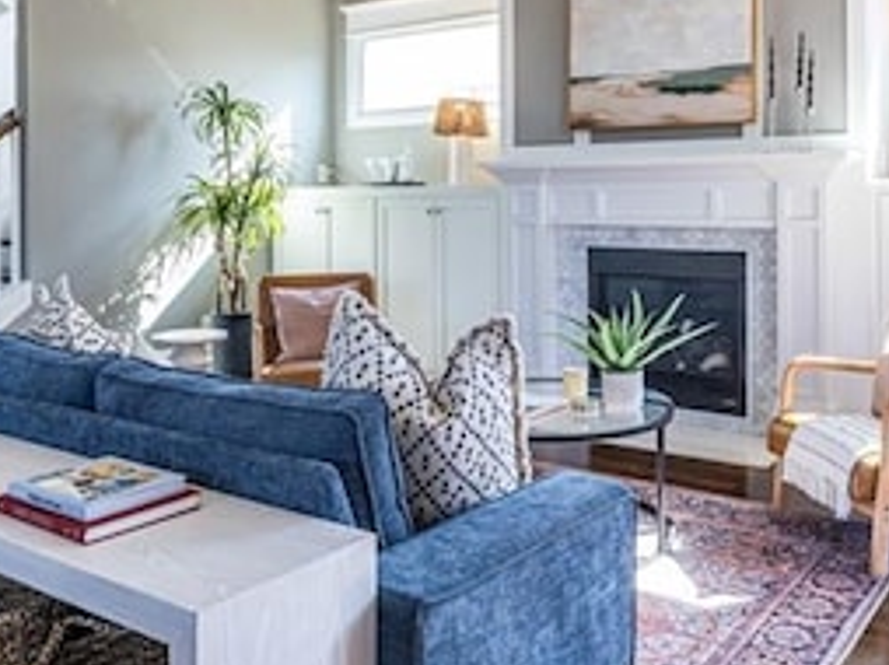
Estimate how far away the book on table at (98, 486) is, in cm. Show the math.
Edges: (2, 498), (192, 487)
Real size ~ 35.3 cm
Size in pixels = sqrt((192 - 2)**2 + (498 - 487)**2) = 190 px
Focal length ~ 1010 px
Depth = focal length * real size / size in pixels = 1010 * 35.3 / 190 = 187.6 cm
